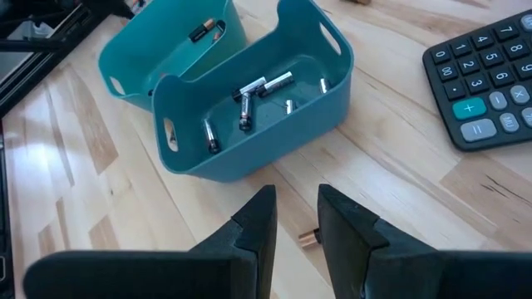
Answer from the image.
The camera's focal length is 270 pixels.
Q: Should the TCP slide left or right to align with the black calculator seen at (477, 65)?
A: right
Q: what depth is the battery seen at (281, 81) at
Use cm.
A: 33.0 centimetres
Q: How far forward until the jaws are level with the black calculator seen at (477, 65)? Use cm.
A: 15.6 centimetres
Q: in the cam frame, jaws up or down toward the battery seen at (281, 81)
A: up
